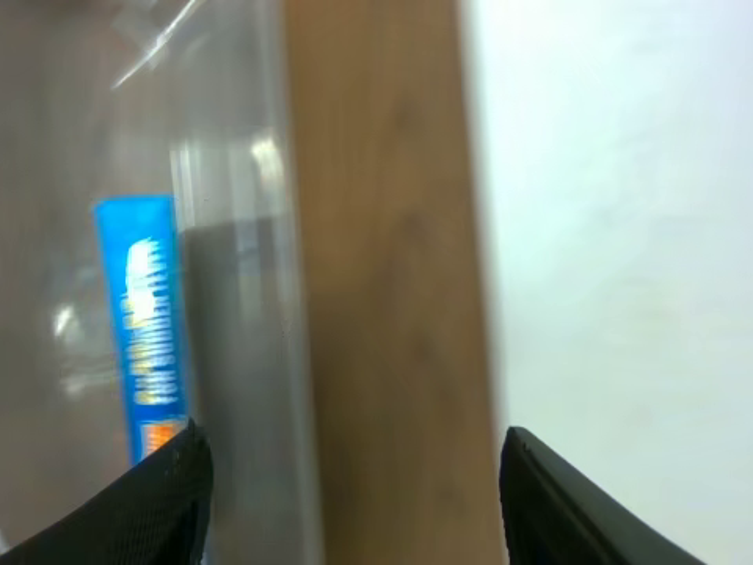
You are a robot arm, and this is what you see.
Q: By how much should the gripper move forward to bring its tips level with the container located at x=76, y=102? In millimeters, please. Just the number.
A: 212
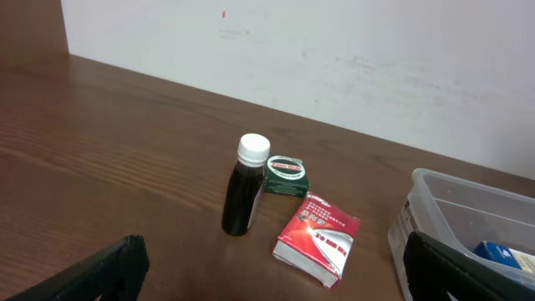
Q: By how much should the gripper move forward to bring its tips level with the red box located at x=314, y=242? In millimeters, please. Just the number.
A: 134
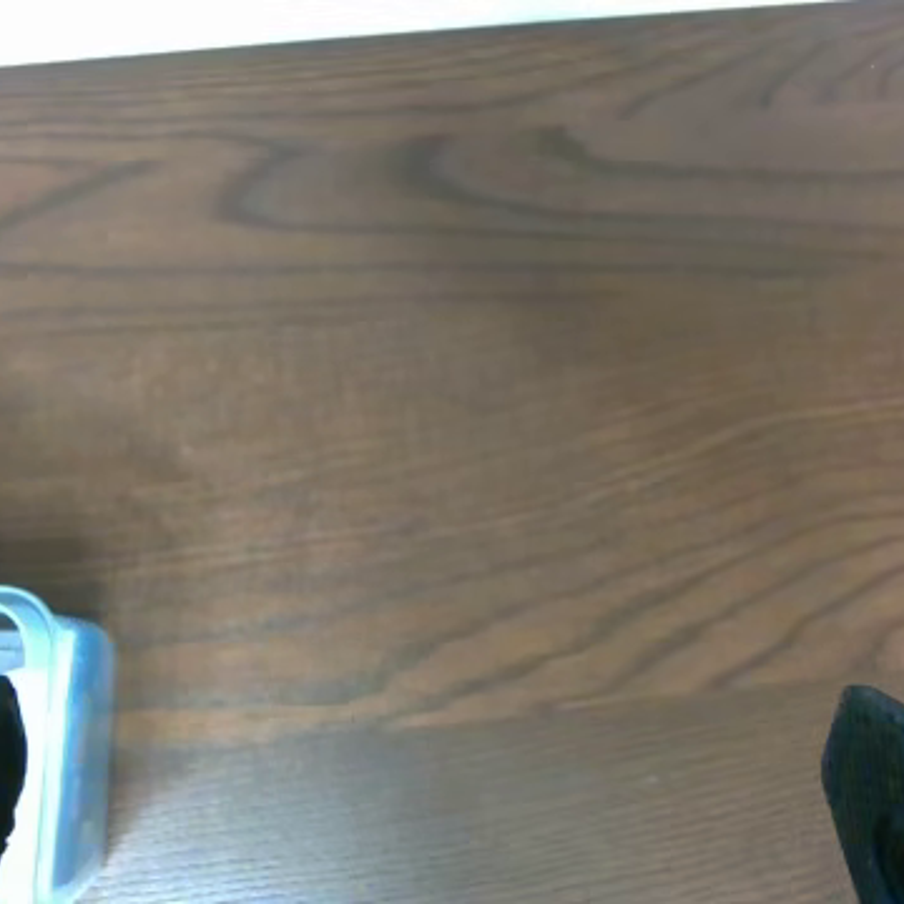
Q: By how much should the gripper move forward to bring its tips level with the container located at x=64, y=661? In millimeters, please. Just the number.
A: 175
